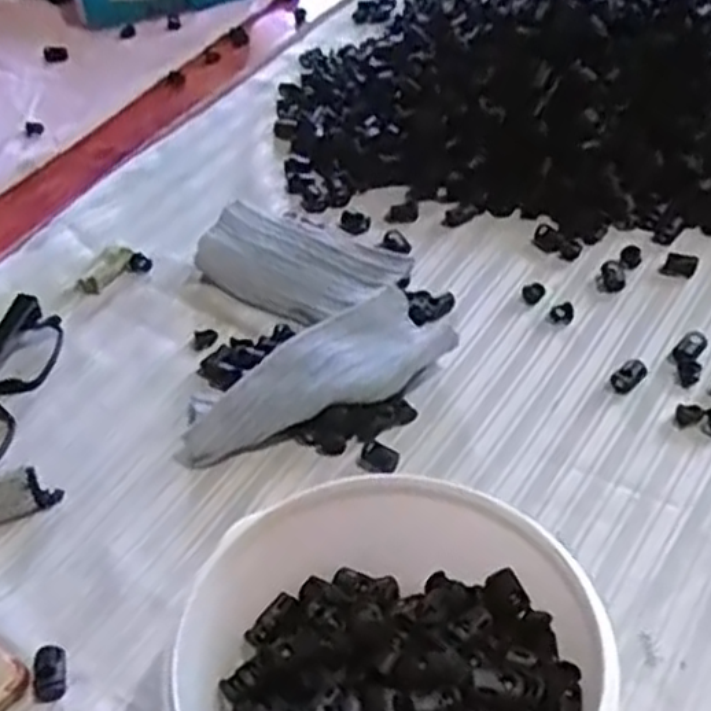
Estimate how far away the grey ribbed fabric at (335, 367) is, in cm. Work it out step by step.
Endpoints: (180, 460), (452, 324)
Real span ≈ 16.8 cm
Span in pixels = sqrt((452 - 180)^2 + (460 - 324)^2) = 304 px
Focal length ≈ 910 px
Depth = focal length * real span / span in pixels = 910 * 16.8 / 304 = 50.3 cm
